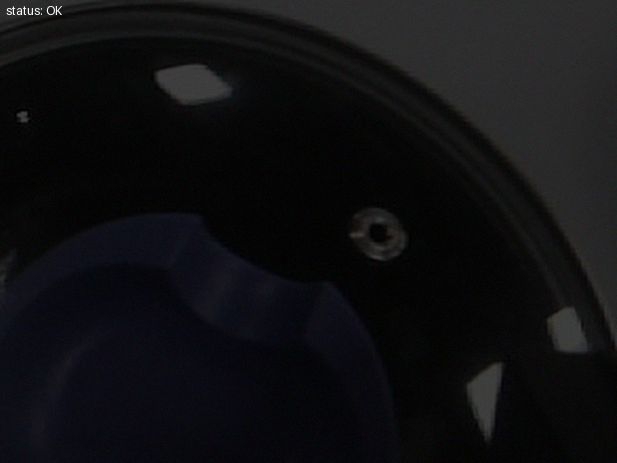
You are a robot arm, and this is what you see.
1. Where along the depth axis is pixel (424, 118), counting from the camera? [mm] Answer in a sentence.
The distance from the camera to pixel (424, 118) is 205mm.
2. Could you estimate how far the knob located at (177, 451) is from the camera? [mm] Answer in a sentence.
The knob located at (177, 451) has a depth from the camera of 141mm.
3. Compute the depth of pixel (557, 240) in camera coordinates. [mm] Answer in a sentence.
Pixel (557, 240) is at a depth of 205mm.
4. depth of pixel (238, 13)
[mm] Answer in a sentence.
Pixel (238, 13) is at a depth of 205mm.
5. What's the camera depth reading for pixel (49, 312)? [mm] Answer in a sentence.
Pixel (49, 312) appears at a camera distance of 138mm.
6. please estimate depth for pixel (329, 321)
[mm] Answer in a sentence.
Pixel (329, 321) lies at roughly 144mm from the camera.
